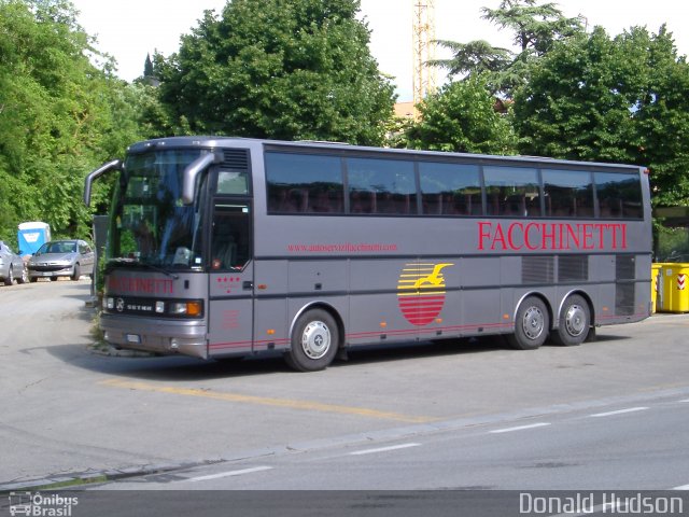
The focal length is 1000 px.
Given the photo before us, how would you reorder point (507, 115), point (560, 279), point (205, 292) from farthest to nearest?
point (507, 115)
point (560, 279)
point (205, 292)

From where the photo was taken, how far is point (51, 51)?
58812mm

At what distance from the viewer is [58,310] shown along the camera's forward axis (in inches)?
1054

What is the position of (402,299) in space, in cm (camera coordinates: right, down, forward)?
(102, 74, 1778)

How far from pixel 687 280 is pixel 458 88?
28.1ft

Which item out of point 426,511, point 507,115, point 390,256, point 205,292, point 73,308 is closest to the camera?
point 426,511

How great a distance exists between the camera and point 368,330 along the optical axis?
56.5 ft

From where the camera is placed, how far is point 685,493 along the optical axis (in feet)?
26.1

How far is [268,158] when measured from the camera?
52.0 feet

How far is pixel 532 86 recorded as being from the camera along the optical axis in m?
32.3

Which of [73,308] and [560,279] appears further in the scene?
[73,308]

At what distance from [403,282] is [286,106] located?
10964mm

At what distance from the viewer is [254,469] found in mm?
9375

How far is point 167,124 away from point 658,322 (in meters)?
14.6

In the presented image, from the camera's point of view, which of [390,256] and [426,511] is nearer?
[426,511]

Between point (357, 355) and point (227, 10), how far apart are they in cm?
1372

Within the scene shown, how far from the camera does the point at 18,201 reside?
55.1 m

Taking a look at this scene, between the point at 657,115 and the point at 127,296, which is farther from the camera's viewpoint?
the point at 657,115

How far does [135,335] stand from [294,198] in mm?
3320

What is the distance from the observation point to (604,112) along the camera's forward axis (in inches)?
1210

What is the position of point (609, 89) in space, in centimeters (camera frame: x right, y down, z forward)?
(821, -521, 3092)

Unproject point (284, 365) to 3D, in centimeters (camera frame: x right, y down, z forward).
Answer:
(-105, 188, 1750)

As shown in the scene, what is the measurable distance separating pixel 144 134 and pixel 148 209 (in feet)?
48.1
